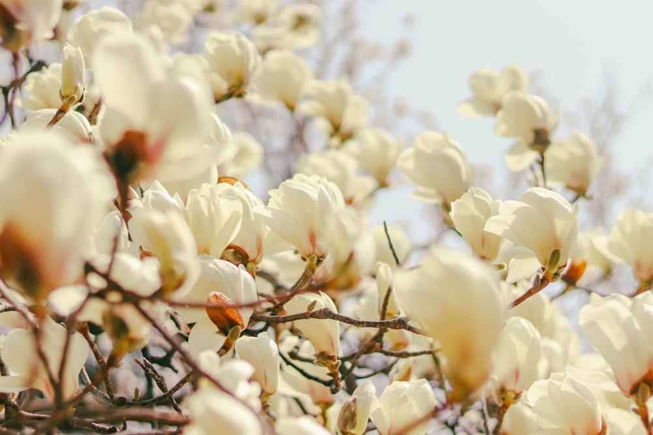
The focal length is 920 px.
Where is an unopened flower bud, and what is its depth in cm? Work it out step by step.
Location: (72, 76)
Edges: (71, 105), (72, 46)
Apparent span = sqrt((72 - 71)**2 + (105 - 46)**2) = 59 px
Real span ~ 5.6 cm
Distance = focal length * real span / apparent span = 920 * 5.6 / 59 = 87.3 cm
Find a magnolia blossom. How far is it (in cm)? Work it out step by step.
Location: (456, 313)
Edges: (433, 249), (479, 386)
Apparent span = sqrt((479 - 433)**2 + (386 - 249)**2) = 145 px
Real span ~ 8.3 cm
Distance = focal length * real span / apparent span = 920 * 8.3 / 145 = 52.7 cm
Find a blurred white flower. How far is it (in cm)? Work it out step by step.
Location: (150, 113)
Edges: (110, 38), (183, 177)
Apparent span = sqrt((183 - 110)**2 + (177 - 38)**2) = 157 px
Real span ~ 9.7 cm
Distance = focal length * real span / apparent span = 920 * 9.7 / 157 = 56.8 cm
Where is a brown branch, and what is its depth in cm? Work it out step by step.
Location: (341, 319)
Edges: (251, 315), (425, 334)
Apparent span = sqrt((425 - 251)**2 + (334 - 315)**2) = 175 px
Real span ~ 14.3 cm
Distance = focal length * real span / apparent span = 920 * 14.3 / 175 = 75.2 cm
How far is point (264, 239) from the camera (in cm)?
82.4
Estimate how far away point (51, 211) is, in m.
0.499
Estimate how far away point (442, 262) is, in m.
0.519
